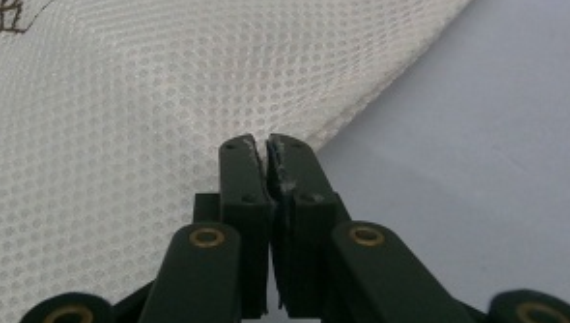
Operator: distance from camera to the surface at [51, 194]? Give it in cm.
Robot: 10.9 cm
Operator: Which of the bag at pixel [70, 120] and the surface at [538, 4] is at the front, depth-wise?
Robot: the bag at pixel [70, 120]
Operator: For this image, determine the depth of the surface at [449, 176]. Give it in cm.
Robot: 12.9 cm
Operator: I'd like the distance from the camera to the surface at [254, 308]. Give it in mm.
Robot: 76 mm
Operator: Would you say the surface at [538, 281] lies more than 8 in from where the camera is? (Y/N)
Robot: N
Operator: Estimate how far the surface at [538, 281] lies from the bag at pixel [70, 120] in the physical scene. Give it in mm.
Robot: 136 mm
